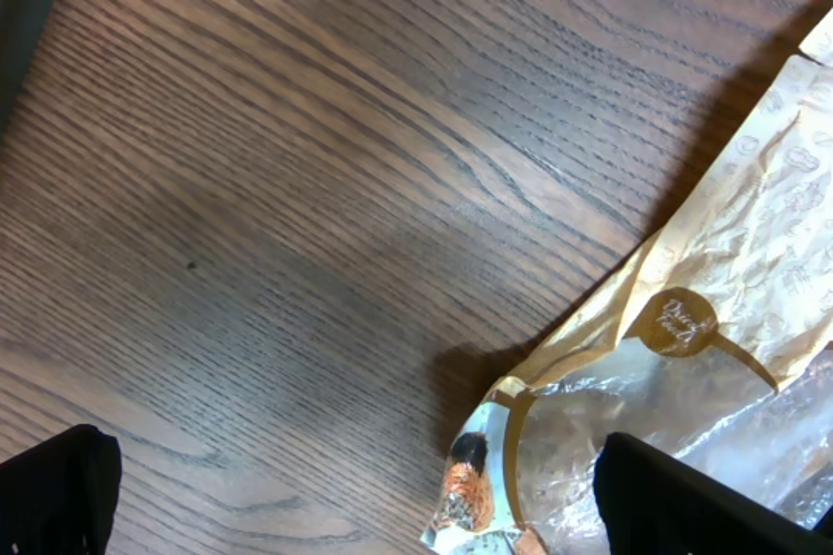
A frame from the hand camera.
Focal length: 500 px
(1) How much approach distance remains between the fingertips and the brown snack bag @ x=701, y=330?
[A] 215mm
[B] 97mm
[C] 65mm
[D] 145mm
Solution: C
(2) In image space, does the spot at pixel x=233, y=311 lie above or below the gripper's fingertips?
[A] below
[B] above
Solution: B
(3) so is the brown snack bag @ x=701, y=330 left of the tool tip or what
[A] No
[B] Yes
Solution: A
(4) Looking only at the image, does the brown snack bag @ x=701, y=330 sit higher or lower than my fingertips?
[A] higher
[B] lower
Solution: A
